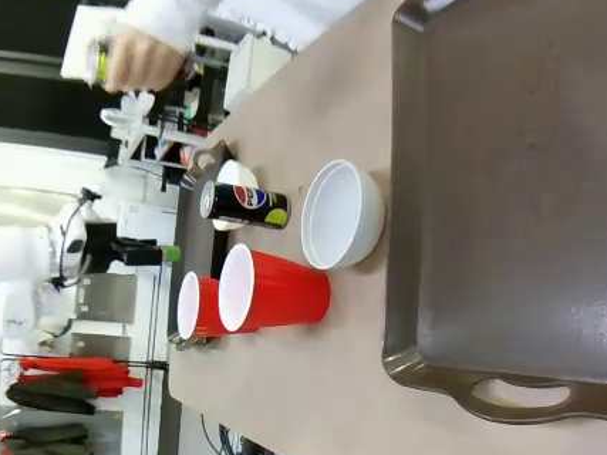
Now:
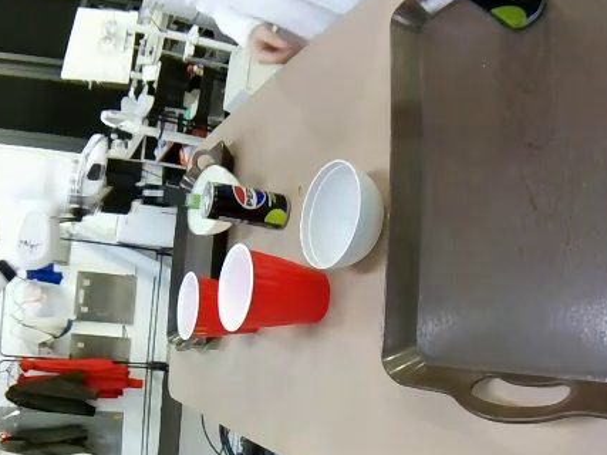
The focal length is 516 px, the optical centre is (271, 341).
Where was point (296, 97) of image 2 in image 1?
[297, 97]
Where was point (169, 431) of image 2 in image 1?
[169, 430]
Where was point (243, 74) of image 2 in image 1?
[244, 73]
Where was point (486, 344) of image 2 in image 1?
[487, 345]
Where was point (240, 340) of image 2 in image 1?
[241, 340]
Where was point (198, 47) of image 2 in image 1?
[198, 46]
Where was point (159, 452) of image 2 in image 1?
[159, 451]
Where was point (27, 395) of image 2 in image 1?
[27, 394]
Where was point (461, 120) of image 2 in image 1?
[462, 120]
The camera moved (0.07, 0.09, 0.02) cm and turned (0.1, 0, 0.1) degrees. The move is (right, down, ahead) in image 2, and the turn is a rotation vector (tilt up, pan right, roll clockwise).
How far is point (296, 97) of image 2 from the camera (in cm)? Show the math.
Match in image 1: (297, 97)
Lens distortion: too large to triangulate
Estimated depth ≈ 69.8 cm
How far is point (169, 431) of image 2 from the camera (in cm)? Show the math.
Match in image 1: (169, 430)
Lens distortion: small
With the camera's turn undone = (169, 430) rotated by (-0.1, 0, -0.1) degrees = (169, 431)
Parallax in x = 169 − 169 = 0 px, too small to triangulate
Estimated depth ≈ 444.8 cm
